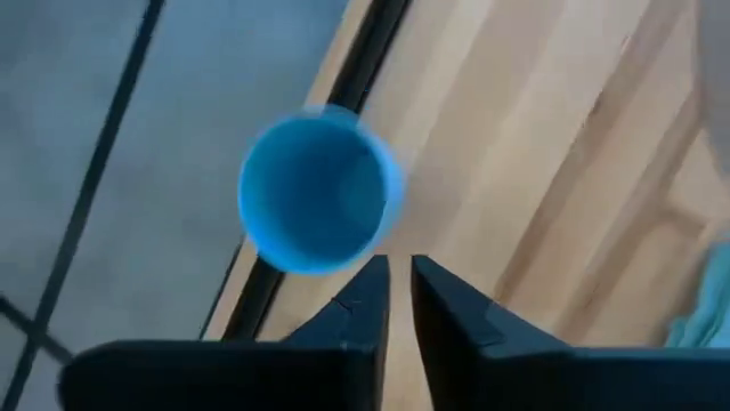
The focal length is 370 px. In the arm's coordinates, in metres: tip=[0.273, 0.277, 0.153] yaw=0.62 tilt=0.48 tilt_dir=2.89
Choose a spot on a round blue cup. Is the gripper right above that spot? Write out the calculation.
Round blue cup: pixel (316, 190)
Spot straight below the gripper: (454, 239)
Gap right in the image ≈ -0.093 m
Gap up in the image ≈ 0.035 m
Image right, in the arm's axes = (cos(yaw), sin(yaw)) = (cos(0.62), sin(0.62)) = (0.814, 0.581)
Image up, in the arm's axes = (-sin(yaw), cos(yaw)) = (-0.581, 0.814)
Move = gap right × image right + gap up × image up = -0.093 × (0.814, 0.581) + 0.035 × (-0.581, 0.814) = (-0.096, -0.026) m
Target = tip + move = (0.273, 0.277) + (-0.096, -0.026) = (0.177, 0.251) m
Distance to move = √((-0.096)² + (-0.026)²) = 0.099 m
Lined up (within 0.02 m)? 0.099 ≥ 0.02, so no
